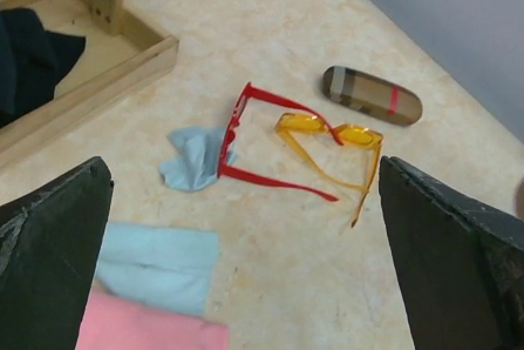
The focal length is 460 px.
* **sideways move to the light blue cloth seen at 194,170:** left 0.060 m
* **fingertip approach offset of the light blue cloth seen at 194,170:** 0.208 m
